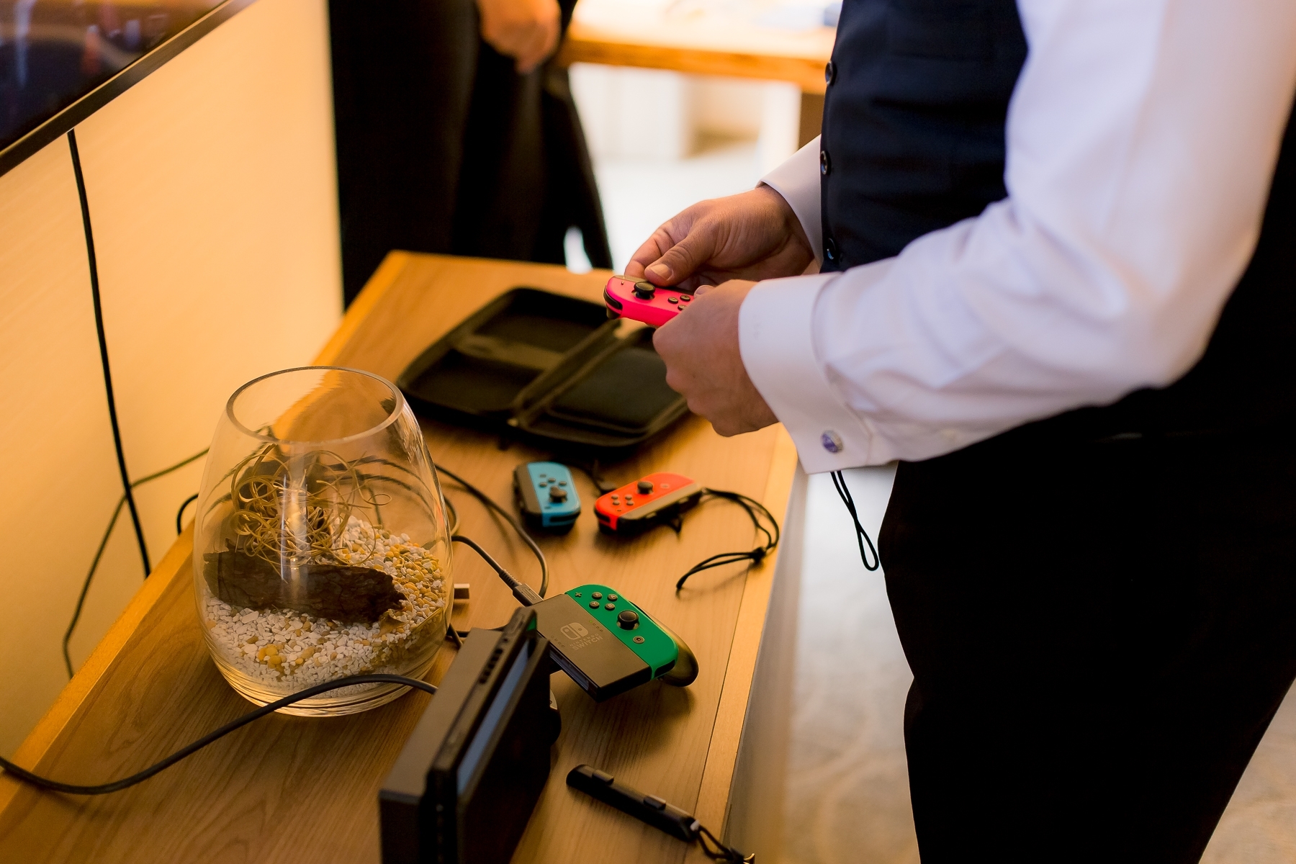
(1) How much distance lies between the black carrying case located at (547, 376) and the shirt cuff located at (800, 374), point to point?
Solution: Somewhere around 19.1 in.
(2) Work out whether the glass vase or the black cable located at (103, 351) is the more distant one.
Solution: Farther: the black cable
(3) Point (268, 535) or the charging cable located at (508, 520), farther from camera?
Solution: The charging cable located at (508, 520).
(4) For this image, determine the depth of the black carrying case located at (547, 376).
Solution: Around 54.2 in.
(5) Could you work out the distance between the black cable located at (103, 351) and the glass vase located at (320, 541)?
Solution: About 16.4 in.
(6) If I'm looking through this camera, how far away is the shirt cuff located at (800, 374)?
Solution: 36.5 in.
